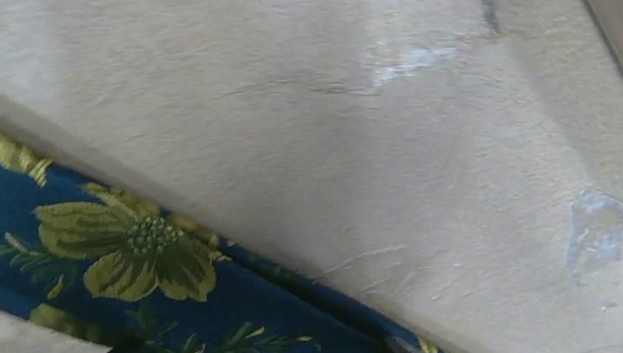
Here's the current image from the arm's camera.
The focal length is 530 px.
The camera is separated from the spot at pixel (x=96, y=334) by 13.6 centimetres.
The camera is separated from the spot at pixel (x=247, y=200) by 13.2 centimetres.
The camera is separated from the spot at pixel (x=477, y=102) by 13.1 centimetres.
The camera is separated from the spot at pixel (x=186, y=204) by 13.0 centimetres.
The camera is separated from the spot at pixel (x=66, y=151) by 11.8 centimetres.
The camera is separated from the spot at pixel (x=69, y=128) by 11.6 centimetres.
